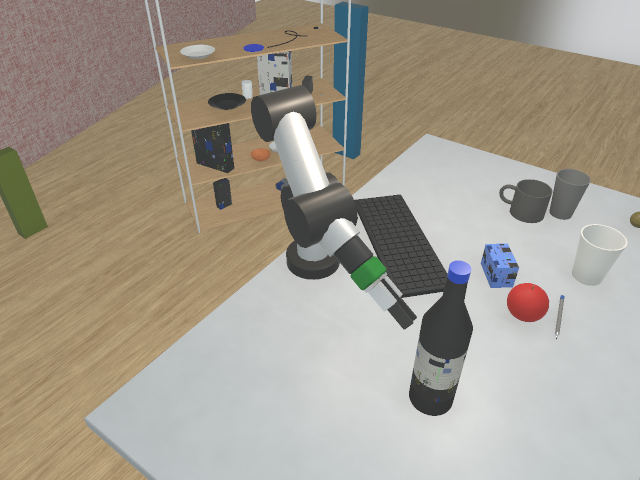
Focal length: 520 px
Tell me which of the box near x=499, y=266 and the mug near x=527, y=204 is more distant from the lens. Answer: The mug
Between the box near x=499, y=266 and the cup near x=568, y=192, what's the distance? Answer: 0.3 m
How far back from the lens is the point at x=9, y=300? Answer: 2.4 m
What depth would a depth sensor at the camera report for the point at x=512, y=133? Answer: 3.6 m
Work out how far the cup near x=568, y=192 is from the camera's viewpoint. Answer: 1.2 m
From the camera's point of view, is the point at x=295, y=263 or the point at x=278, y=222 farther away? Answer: The point at x=278, y=222
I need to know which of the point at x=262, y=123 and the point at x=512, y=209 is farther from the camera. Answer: The point at x=512, y=209
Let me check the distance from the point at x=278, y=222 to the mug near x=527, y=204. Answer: 1.7 m
